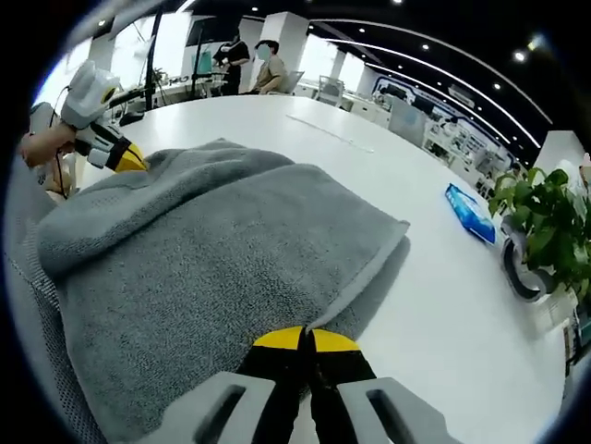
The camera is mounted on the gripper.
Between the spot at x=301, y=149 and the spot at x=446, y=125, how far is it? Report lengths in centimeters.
571.5 cm.
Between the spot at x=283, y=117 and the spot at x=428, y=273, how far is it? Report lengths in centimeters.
53.2 cm.
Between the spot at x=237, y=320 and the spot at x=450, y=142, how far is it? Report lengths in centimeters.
336.1 cm.
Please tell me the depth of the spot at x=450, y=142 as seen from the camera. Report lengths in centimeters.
209.7 cm.
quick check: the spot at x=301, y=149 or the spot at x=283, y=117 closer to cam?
The spot at x=301, y=149.
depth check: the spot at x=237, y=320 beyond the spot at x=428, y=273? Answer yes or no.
No.
